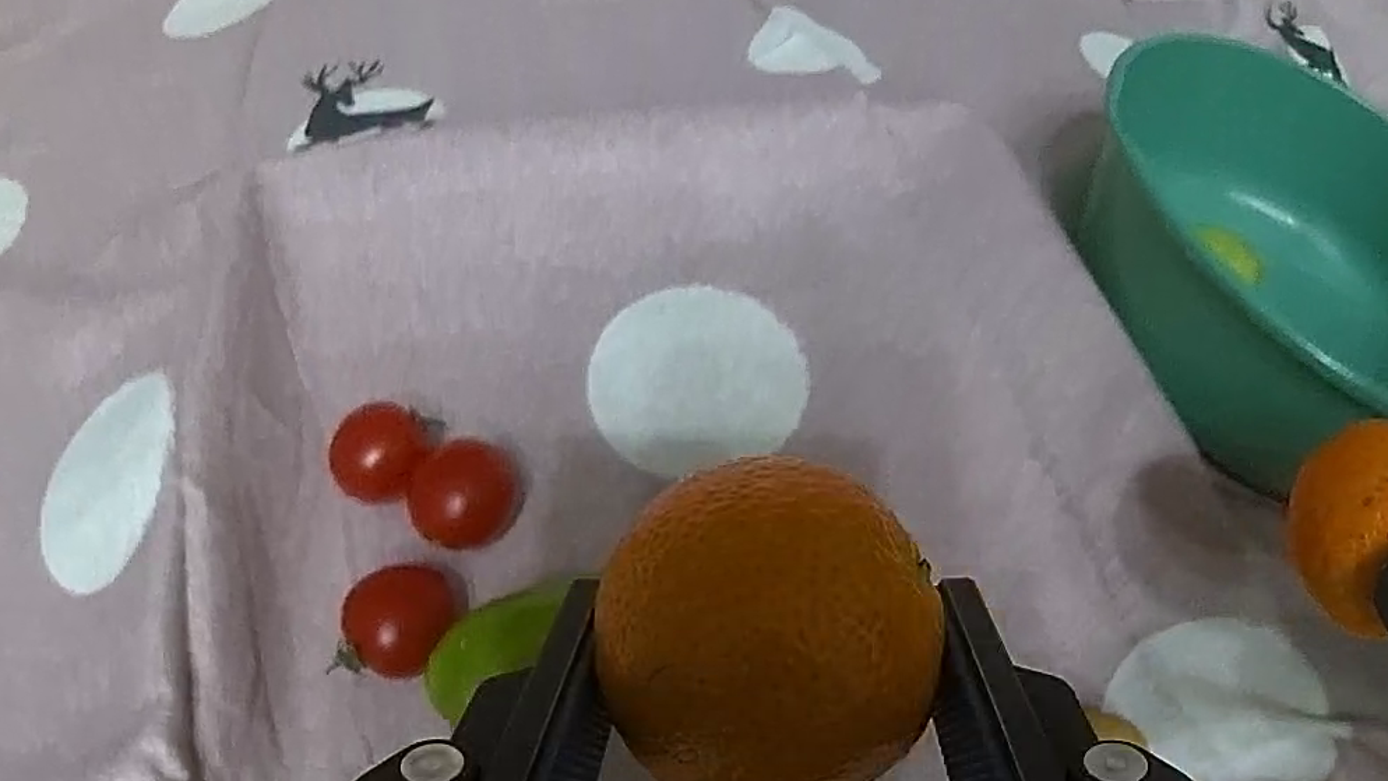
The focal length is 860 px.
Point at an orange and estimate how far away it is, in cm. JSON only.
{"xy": [765, 623], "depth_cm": 8.9}
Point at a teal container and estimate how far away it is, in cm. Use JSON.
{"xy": [1292, 264], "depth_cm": 34.4}
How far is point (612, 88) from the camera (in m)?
0.347
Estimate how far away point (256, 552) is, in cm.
19.2
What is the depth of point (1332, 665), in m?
0.191
